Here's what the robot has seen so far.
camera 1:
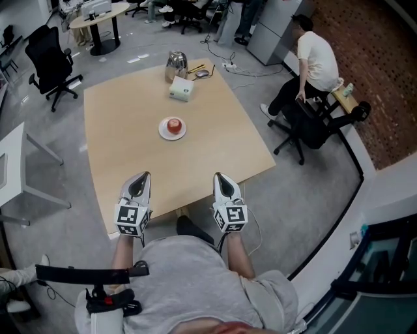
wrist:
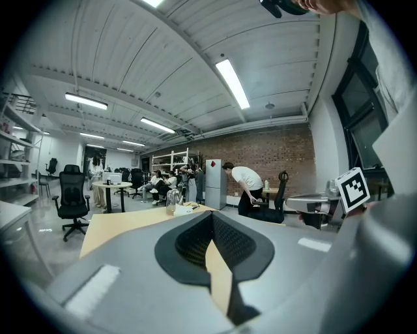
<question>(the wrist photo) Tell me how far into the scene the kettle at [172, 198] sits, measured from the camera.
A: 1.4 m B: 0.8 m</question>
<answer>B</answer>
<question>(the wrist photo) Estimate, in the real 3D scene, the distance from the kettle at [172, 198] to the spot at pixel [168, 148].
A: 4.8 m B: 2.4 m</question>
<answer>A</answer>
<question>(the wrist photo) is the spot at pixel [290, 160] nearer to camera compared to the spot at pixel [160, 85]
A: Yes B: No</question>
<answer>B</answer>
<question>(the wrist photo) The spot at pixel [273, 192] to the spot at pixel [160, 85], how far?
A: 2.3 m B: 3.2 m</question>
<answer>B</answer>
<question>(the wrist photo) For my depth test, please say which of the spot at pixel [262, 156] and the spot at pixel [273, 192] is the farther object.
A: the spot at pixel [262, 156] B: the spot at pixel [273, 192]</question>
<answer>A</answer>
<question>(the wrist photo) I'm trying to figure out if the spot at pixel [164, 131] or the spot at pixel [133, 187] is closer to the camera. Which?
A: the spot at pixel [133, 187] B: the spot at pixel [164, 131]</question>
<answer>A</answer>
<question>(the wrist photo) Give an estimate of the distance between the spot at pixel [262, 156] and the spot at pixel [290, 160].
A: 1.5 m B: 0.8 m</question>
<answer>B</answer>
